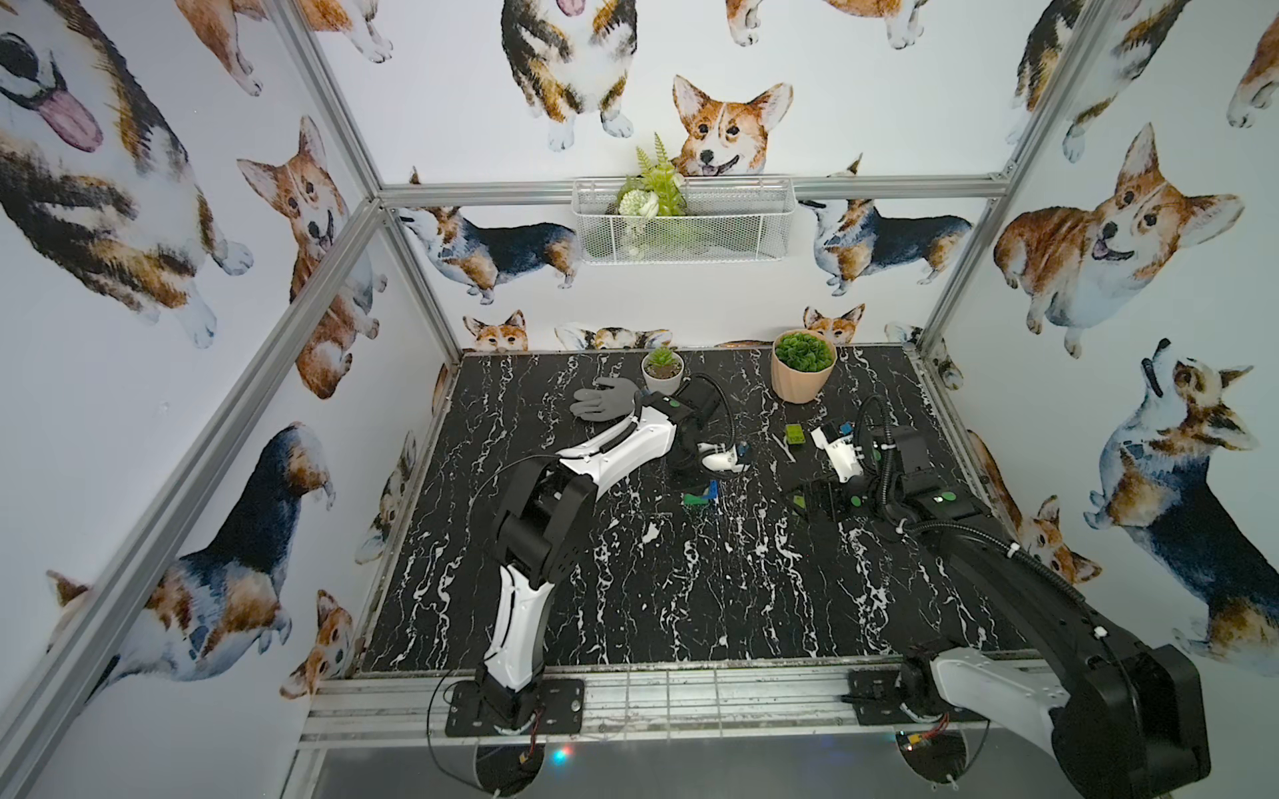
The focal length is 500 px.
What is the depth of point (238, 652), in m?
0.632
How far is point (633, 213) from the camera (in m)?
0.863
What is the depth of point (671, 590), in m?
0.871
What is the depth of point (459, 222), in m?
1.011
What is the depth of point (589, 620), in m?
0.837
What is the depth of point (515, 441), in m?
1.080
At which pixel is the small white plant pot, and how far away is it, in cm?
(662, 369), 109.5 cm
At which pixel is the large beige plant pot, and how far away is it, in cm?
(803, 360), 106.7 cm
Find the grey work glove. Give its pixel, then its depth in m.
(603, 403), 1.097 m
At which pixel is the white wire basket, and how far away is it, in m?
(727, 217), 0.859 m
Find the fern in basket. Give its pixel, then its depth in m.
(653, 204), 0.834 m
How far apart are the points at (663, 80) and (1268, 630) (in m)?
1.087
